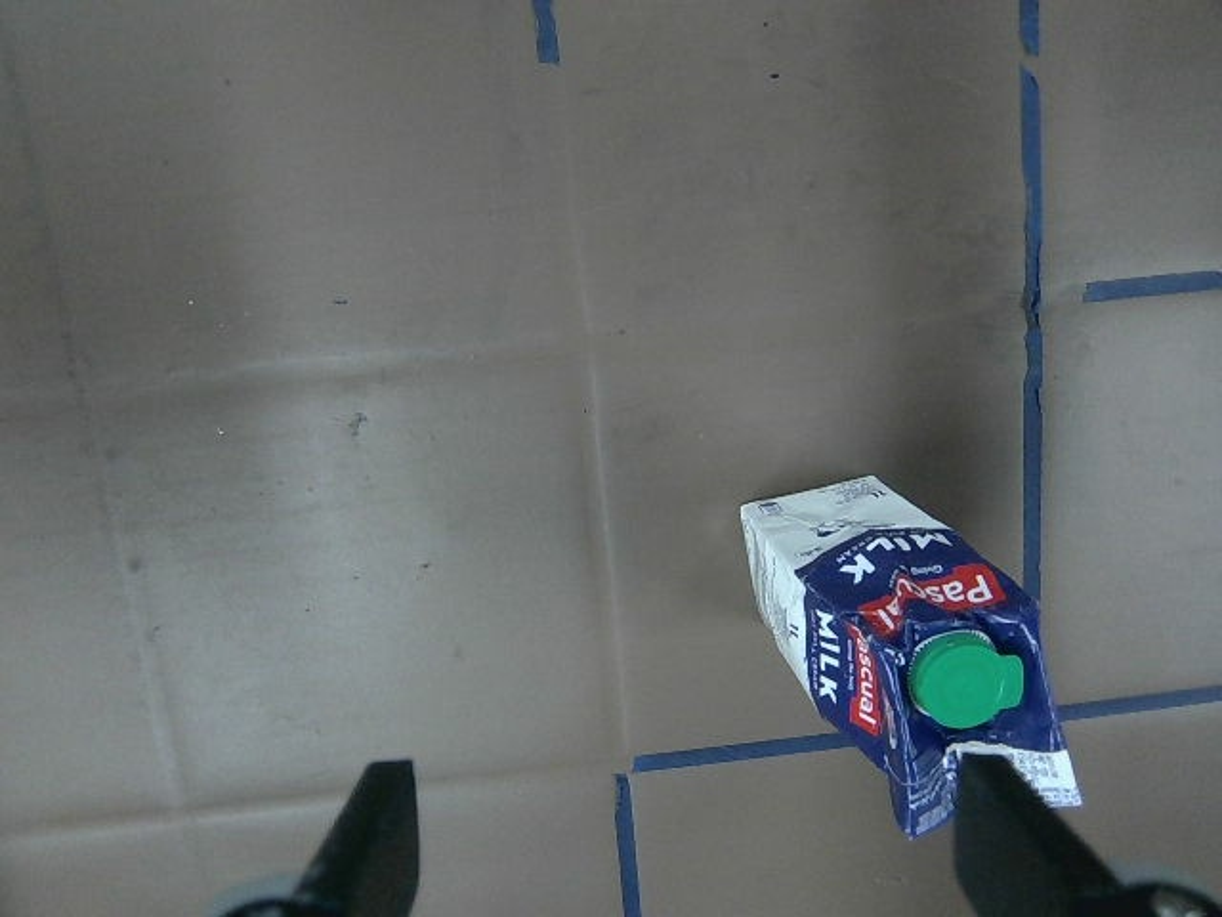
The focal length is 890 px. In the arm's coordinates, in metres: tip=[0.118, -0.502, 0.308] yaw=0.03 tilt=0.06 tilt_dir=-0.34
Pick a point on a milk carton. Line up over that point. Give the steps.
Milk carton: at (842, 593)
Spot straight below the gripper: (606, 491)
Error right in the picture ≈ 0.082 m
Error up in the picture ≈ -0.018 m
Picture right, in the arm's axes = (cos(yaw), sin(yaw)) = (cos(0.03), sin(0.03)) = (1.000, 0.030)
Picture up, in the arm's axes = (-sin(yaw), cos(yaw)) = (-0.030, 1.000)
Move = error right × picture right + error up × picture up = 0.082 × (1.000, 0.030) + (-0.018) × (-0.030, 1.000) = (0.083, -0.016) m
Target = tip + move = (0.118, -0.502) + (0.083, -0.016) = (0.201, -0.518) m
Distance to move = √(0.083² + (-0.016)²) = 0.085 m
Lined up already (within 0.02 m)? 0.085 ≥ 0.02, so no
